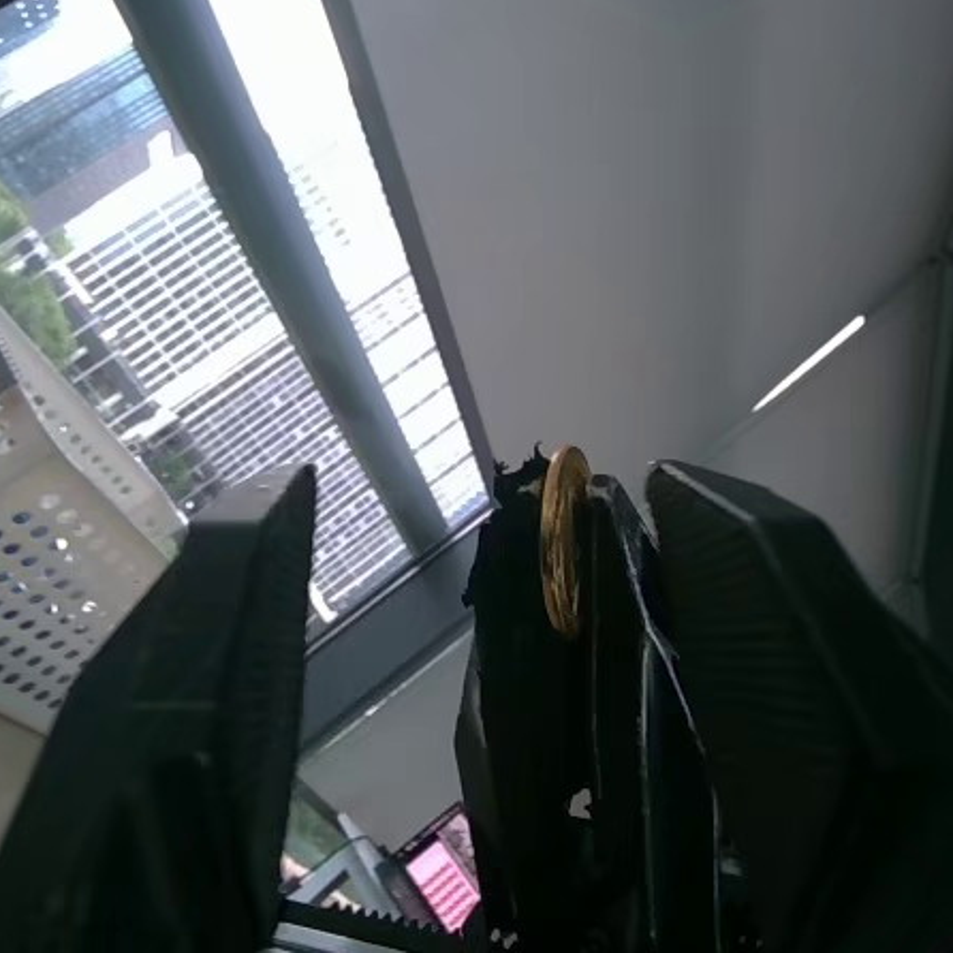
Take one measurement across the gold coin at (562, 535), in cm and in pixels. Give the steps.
Actual size: about 2.2 cm
Edges: (557, 628), (568, 447)
Size in the image = sqrt((568 - 557)^2 + (628 - 447)^2) = 181 px
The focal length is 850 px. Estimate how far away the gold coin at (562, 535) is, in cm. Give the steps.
Distance = focal length * actual size / size in the image = 850 * 2.2 / 181 = 10.3 cm
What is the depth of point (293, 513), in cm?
8.8
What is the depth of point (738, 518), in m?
0.079
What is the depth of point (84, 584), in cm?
52.9
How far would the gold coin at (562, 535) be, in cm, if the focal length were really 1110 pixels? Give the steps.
Distance = focal length * actual size / size in the image = 1110 * 2.2 / 181 = 13.5 cm
